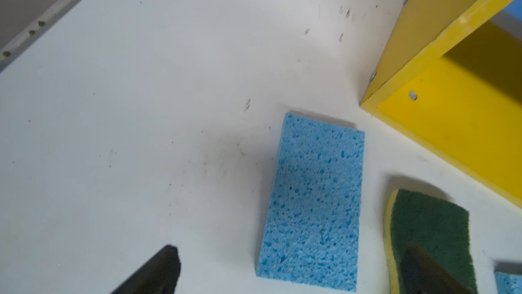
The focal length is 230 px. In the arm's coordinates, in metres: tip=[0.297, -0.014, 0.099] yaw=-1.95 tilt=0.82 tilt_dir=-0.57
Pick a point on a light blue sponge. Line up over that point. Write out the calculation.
Light blue sponge: at (311, 233)
Going straight down, the gripper lands at: (267, 234)
Error right in the picture ≈ 0.034 m
Error up in the picture ≈ 0.001 m
Picture right, in the arm's axes = (cos(yaw), sin(yaw)) = (cos(-1.95), sin(-1.95)) = (-0.370, -0.929)
Picture up, in the arm's axes = (-sin(yaw), cos(yaw)) = (0.929, -0.370)
Move = error right · picture right + error up · picture up = 0.034 · (-0.370, -0.929) + 0.001 · (0.929, -0.370) = (-0.012, -0.032) m
Goal = tip + move = (0.297, -0.014) + (-0.012, -0.032) = (0.285, -0.046) m
Length of the move = √((-0.012)² + (-0.032)²) = 0.034 m
Lined up before the move (within 0.02 m)? 0.034 ≥ 0.02, so no
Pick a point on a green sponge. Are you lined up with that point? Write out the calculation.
Green sponge: at (427, 221)
Going straight down, the gripper lands at: (267, 234)
Error right in the picture ≈ 0.133 m
Error up in the picture ≈ 0.008 m
Picture right, in the arm's axes = (cos(yaw), sin(yaw)) = (cos(-1.95), sin(-1.95)) = (-0.370, -0.929)
Picture up, in the arm's axes = (-sin(yaw), cos(yaw)) = (0.929, -0.370)
Move = error right · picture right + error up · picture up = 0.133 · (-0.370, -0.929) + 0.008 · (0.929, -0.370) = (-0.042, -0.127) m
Goal = tip + move = (0.297, -0.014) + (-0.042, -0.127) = (0.255, -0.141) m
Length of the move = √((-0.042)² + (-0.127)²) = 0.134 m
Lined up (within 0.02 m)? 0.134 ≥ 0.02, so no
